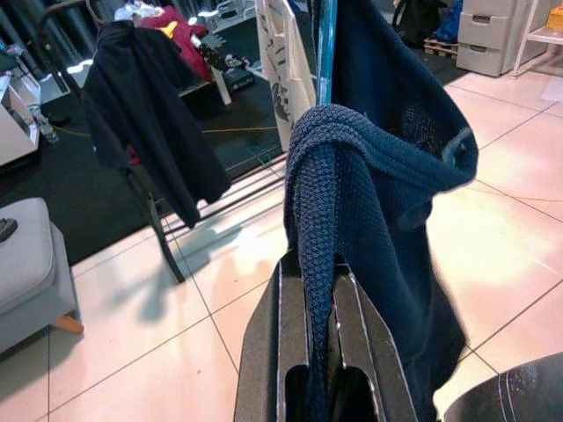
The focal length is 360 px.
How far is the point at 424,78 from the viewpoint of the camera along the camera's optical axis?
171 mm

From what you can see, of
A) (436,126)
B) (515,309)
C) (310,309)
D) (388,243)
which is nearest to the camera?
(310,309)

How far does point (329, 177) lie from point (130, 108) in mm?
1031

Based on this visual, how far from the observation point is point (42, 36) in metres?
0.874

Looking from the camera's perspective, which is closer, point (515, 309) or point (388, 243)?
point (388, 243)

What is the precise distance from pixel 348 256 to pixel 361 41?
114 millimetres

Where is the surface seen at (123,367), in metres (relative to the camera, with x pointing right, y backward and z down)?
(-0.483, -1.067, 0.477)

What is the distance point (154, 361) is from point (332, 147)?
1.160m

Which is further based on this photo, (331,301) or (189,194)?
(189,194)

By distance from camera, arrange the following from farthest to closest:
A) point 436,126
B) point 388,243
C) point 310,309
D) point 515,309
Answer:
point 515,309 > point 436,126 > point 388,243 > point 310,309

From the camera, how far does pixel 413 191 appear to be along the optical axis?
0.135m

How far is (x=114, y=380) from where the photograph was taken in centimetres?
104.6

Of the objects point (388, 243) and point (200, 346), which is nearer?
point (388, 243)

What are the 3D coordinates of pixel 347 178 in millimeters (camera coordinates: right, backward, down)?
(16, -93, -8)

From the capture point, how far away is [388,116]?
0.186m

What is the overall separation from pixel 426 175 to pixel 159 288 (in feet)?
4.137

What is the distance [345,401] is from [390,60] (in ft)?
0.514

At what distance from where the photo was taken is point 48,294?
3.326 ft

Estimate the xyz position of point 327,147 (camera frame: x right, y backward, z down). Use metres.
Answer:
(0.011, -0.088, -0.015)

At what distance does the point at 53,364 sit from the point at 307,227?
1.349 metres

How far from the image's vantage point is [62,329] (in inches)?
44.14

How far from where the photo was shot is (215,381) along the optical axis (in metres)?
0.998

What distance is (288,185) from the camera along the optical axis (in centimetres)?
9.5
